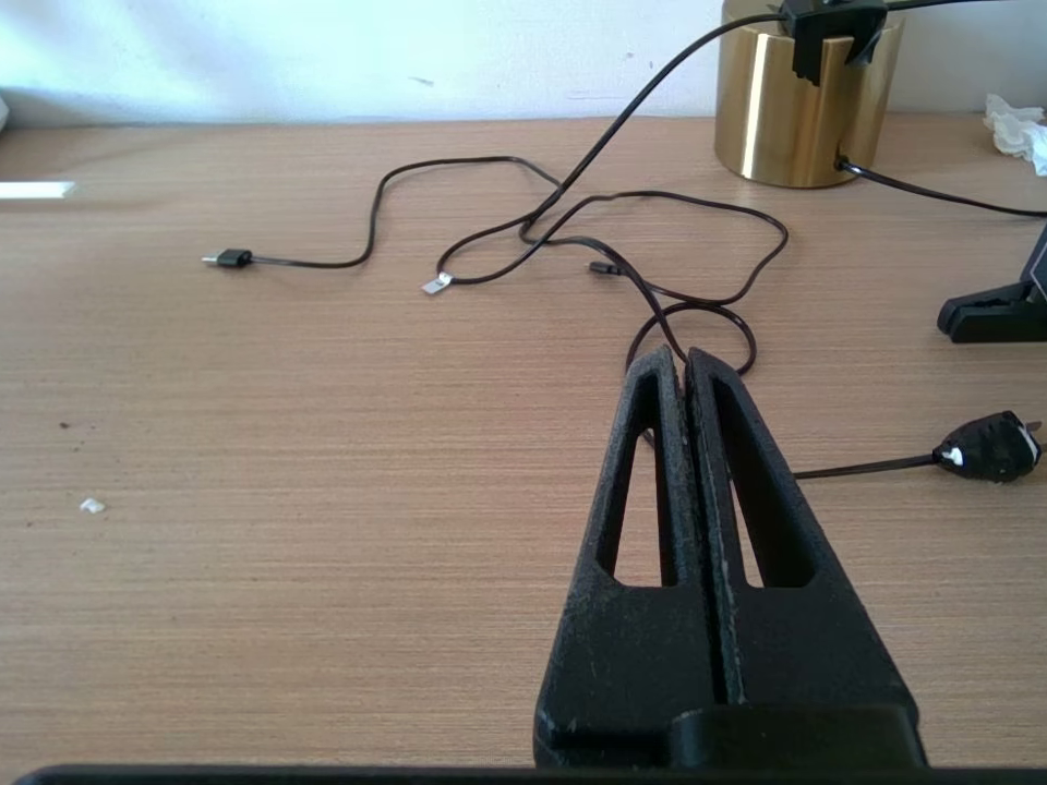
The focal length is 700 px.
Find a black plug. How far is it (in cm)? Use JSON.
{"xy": [989, 450], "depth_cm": 32.2}
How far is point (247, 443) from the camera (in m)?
0.348
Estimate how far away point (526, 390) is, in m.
0.370
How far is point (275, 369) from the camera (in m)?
0.384
